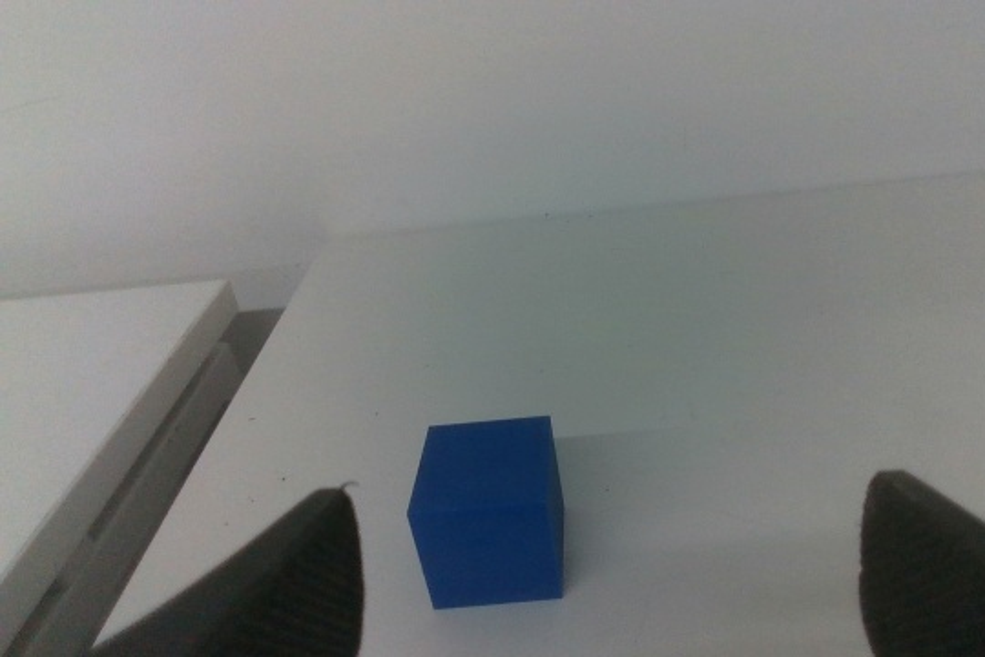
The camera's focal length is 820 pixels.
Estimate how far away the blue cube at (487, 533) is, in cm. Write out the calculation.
Actual size ~ 6.7 cm
Opposite edges: (478, 424), (494, 602)
Apparent size = sqrt((494 - 478)**2 + (602 - 424)**2) = 179 px
Distance from the camera = focal length * actual size / apparent size = 820 * 6.7 / 179 = 30.7 cm
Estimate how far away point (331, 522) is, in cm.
10.6
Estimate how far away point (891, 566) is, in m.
0.109
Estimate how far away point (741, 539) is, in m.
0.331
